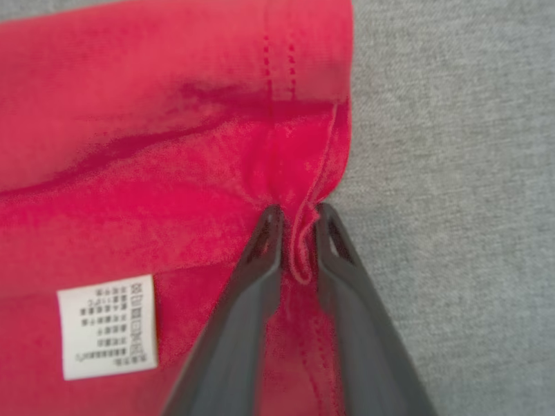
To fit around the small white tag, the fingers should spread 26 millimeters.
